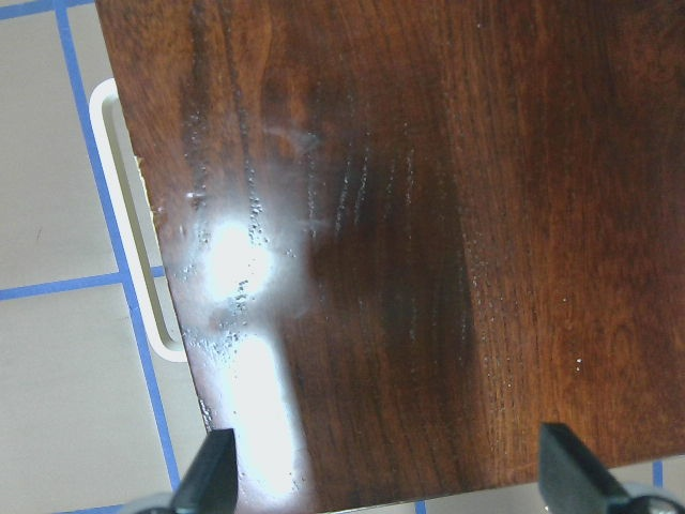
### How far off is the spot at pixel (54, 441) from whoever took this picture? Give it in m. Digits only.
0.510

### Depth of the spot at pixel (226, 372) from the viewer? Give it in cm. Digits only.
25.4

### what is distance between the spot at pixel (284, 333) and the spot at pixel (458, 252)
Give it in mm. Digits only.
95

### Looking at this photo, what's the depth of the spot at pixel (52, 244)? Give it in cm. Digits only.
46.2

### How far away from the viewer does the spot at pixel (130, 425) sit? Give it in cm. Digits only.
50.6

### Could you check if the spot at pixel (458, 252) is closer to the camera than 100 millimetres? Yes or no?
no

